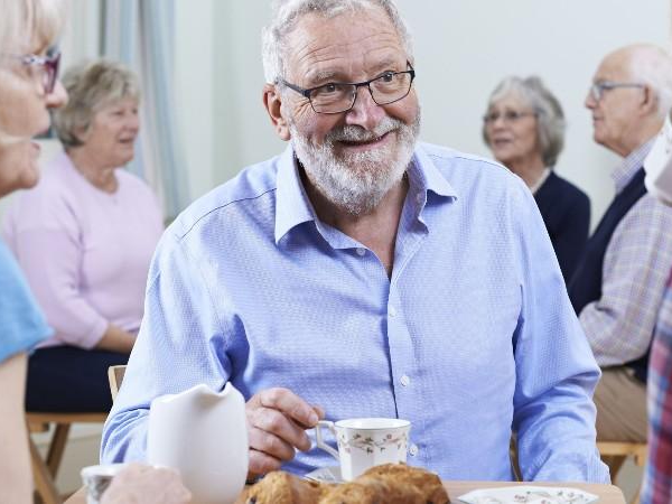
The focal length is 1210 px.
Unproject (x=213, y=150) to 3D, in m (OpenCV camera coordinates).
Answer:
(-0.58, -0.48, 5.72)

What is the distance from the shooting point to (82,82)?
4258mm

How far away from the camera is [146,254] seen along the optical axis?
408 centimetres

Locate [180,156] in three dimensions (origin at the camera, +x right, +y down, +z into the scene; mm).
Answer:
(-668, -413, 5236)

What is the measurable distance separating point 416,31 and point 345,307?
3.57m

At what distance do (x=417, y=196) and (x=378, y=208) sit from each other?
0.07 m

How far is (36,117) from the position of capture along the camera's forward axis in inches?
45.1

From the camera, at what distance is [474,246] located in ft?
6.23

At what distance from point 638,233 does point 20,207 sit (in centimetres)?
201

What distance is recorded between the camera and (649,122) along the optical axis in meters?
3.76

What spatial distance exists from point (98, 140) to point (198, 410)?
294 centimetres

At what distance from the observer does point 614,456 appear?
141 inches

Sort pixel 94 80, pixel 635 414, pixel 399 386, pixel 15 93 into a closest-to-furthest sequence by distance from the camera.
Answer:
pixel 15 93 → pixel 399 386 → pixel 635 414 → pixel 94 80

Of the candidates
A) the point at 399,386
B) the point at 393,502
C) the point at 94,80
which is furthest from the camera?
the point at 94,80

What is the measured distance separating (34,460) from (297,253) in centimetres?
213

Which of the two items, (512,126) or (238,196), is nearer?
(238,196)

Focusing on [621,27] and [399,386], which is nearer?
[399,386]

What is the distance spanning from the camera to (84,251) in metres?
3.94

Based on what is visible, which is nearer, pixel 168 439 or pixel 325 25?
pixel 168 439

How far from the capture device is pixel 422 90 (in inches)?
204

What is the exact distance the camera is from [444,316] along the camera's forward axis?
183cm

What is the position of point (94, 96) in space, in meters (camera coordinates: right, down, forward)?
(-0.84, -0.54, 4.24)

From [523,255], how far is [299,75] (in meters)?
0.46
